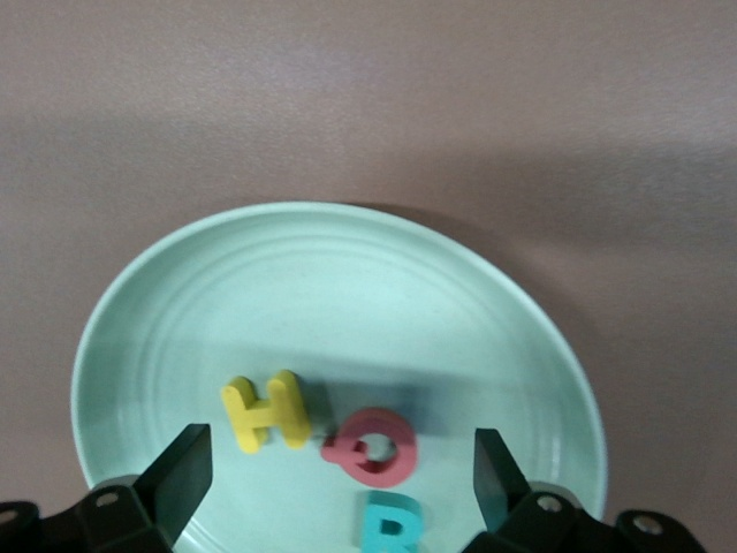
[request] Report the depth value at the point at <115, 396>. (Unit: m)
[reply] Approximately 0.184 m.
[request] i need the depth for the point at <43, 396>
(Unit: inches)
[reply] Approximately 8.2 in.
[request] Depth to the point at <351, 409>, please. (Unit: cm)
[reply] Approximately 18.2 cm.
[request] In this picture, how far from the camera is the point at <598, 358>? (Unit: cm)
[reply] Approximately 16.6 cm.
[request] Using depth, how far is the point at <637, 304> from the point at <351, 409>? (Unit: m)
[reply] Approximately 0.115 m.
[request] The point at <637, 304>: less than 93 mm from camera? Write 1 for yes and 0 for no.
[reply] 0
